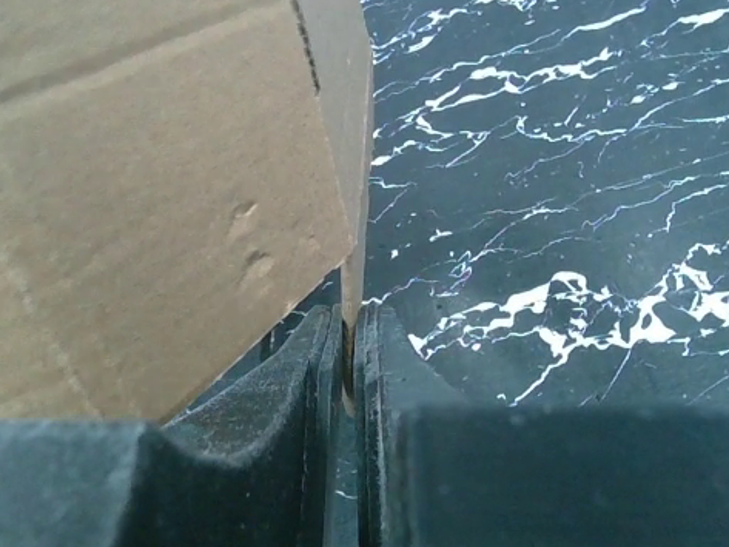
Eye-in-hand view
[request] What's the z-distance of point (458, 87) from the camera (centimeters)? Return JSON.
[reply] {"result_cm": 48.9}
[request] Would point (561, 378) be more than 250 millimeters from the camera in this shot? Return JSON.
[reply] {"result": true}
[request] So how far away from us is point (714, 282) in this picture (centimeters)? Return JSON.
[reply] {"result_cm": 31.4}
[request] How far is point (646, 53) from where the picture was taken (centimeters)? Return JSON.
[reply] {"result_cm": 42.0}
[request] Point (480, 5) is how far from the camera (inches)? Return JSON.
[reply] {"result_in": 21.2}
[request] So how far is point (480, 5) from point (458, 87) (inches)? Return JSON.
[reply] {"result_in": 4.2}
